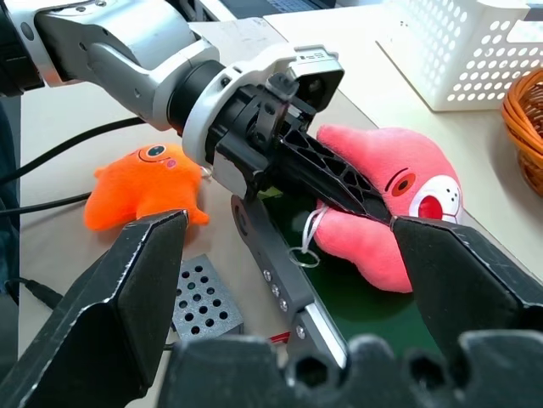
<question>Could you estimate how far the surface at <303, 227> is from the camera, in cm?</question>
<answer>21.3 cm</answer>
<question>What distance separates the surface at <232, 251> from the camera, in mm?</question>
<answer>270 mm</answer>
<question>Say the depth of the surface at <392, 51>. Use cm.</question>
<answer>52.7 cm</answer>
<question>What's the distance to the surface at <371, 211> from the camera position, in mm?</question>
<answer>181 mm</answer>
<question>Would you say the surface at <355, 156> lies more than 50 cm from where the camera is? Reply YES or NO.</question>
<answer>NO</answer>
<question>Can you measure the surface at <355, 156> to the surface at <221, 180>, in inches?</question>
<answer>3.1 in</answer>
